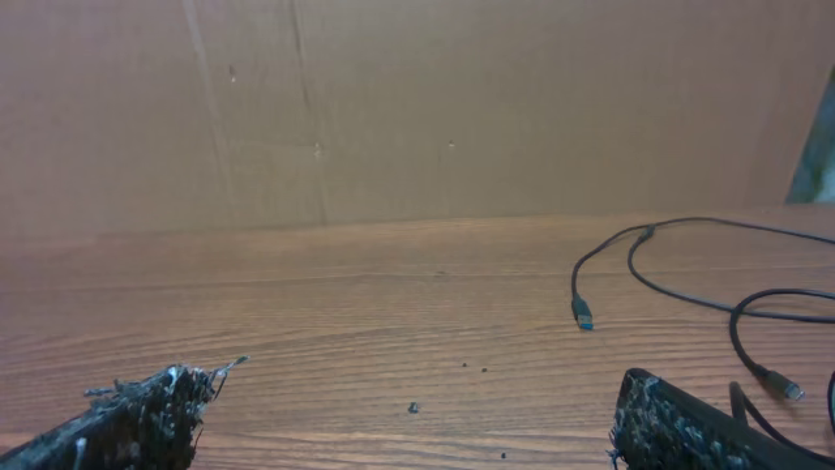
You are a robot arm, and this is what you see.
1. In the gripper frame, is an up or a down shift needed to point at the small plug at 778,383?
Down.
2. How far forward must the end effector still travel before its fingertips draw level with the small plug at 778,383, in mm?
About 168 millimetres.
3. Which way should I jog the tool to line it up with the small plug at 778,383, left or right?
Right.
